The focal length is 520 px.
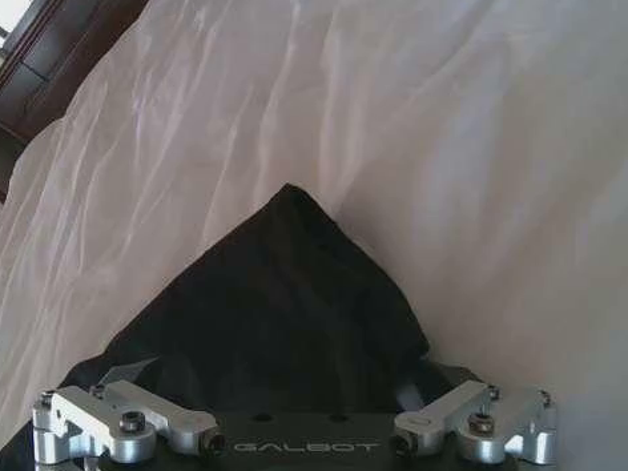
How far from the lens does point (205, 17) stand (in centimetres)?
75.6

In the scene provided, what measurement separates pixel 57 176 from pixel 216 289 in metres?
0.732

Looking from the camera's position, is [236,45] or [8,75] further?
[8,75]

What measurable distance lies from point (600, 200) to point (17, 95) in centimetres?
318.3

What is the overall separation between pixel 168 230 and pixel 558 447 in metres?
0.327

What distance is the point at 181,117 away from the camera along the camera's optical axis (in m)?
0.550

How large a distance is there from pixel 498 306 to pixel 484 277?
14mm

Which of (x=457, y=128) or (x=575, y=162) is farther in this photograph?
(x=457, y=128)

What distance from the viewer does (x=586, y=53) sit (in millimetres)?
228

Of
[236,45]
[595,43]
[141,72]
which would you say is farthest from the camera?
[141,72]

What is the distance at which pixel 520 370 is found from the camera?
176mm

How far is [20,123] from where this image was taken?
110.96 inches

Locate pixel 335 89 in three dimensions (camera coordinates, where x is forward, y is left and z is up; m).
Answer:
(0.360, -0.014, 0.099)

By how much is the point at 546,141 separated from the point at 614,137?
0.083 feet

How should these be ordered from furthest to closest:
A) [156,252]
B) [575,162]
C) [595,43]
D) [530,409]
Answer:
[156,252]
[595,43]
[575,162]
[530,409]

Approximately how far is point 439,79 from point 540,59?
0.054 meters

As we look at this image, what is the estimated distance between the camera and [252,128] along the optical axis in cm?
42.6

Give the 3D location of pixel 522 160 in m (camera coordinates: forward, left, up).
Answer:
(0.222, -0.084, 0.030)

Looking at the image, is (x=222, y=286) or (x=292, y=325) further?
(x=222, y=286)

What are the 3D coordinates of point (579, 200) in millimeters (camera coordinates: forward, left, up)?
(195, -94, 12)

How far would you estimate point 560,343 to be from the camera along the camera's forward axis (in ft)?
0.566

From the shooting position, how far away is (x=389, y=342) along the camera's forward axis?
202 millimetres

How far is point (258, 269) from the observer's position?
254 millimetres
